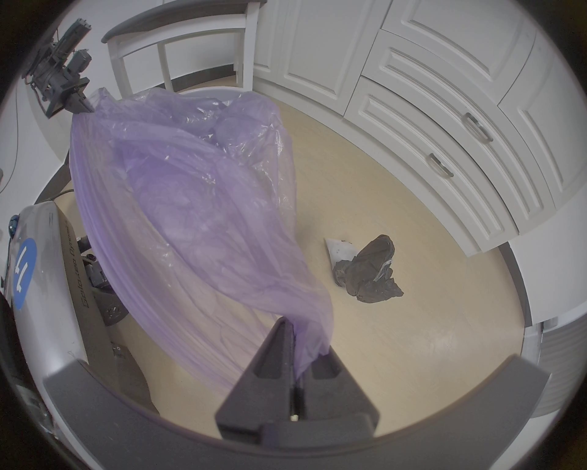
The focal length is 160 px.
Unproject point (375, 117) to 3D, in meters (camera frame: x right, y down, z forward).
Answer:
(0.294, -0.423, 0.447)

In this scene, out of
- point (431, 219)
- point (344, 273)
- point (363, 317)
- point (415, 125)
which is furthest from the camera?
point (431, 219)

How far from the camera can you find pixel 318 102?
0.553 metres

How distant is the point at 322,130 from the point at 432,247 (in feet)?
2.071

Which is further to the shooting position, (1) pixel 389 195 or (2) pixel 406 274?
(1) pixel 389 195

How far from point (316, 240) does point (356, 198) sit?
0.201 metres

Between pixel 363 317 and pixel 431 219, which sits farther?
pixel 431 219

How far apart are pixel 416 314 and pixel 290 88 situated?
990mm

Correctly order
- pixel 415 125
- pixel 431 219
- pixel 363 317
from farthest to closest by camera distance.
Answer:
pixel 431 219
pixel 415 125
pixel 363 317

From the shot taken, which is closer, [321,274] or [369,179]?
[321,274]

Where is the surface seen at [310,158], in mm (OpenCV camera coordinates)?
(58, -258, 499)

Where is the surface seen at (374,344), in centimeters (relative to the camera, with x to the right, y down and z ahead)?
(18.3, 24.7, 29.2)

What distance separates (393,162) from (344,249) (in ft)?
1.519

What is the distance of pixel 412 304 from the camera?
1.138ft

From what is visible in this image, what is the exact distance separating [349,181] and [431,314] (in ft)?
1.590

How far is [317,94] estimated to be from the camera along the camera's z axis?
52.1 centimetres

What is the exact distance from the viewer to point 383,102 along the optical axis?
1.285 feet

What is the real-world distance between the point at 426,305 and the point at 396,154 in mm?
519

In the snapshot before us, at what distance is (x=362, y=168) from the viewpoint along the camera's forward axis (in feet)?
1.745

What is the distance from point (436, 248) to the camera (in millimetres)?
447

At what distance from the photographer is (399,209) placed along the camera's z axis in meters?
0.481

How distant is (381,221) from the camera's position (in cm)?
43.9

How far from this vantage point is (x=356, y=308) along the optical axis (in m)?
0.322
